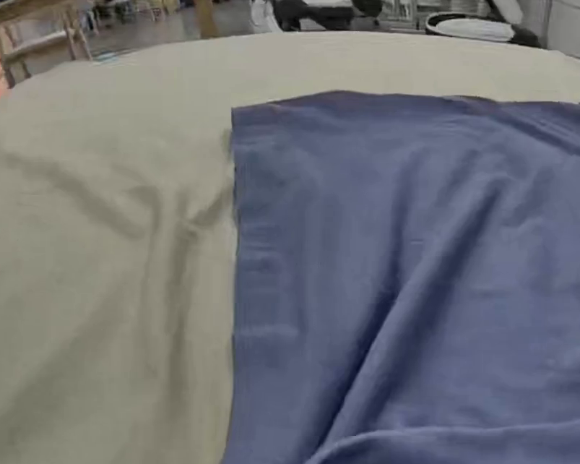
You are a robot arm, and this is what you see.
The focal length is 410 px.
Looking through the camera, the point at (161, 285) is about 247 mm away.
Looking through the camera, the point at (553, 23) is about 2649 mm away.
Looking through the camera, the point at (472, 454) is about 133 mm away.
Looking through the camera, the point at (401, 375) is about 171 mm away.
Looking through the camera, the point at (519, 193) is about 271 mm away.
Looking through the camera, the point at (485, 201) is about 258 mm away.
